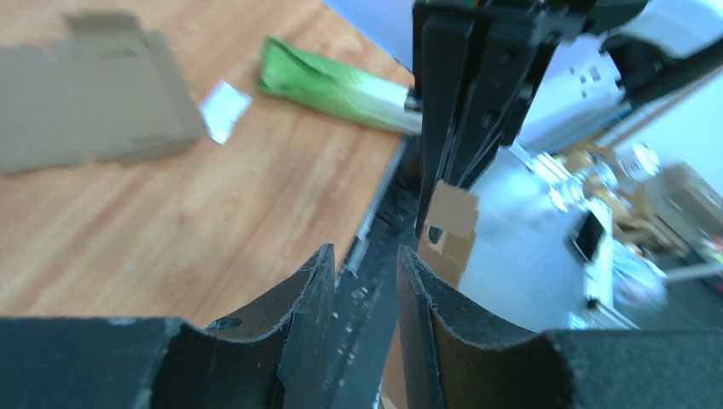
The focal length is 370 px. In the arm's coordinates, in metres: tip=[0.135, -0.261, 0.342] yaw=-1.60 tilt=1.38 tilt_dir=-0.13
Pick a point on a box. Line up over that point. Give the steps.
Box: at (453, 216)
Spot straight below the gripper: (231, 340)
Offset right in the image ≈ 0.052 m
Offset up in the image ≈ 0.029 m
Image right, in the arm's axes = (cos(yaw), sin(yaw)) = (cos(-1.60), sin(-1.60)) = (-0.029, -1.000)
Image up, in the arm's axes = (-sin(yaw), cos(yaw)) = (1.000, -0.029)
Move = offset right × image right + offset up × image up = 0.052 × (-0.029, -1.000) + 0.029 × (1.000, -0.029) = (0.027, -0.053) m
Goal = tip + move = (0.135, -0.261) + (0.027, -0.053) = (0.162, -0.314) m
Length of the move = √(0.027² + (-0.053)²) = 0.059 m
Lined up before moving (within 0.02 m)? 0.059 ≥ 0.02, so no
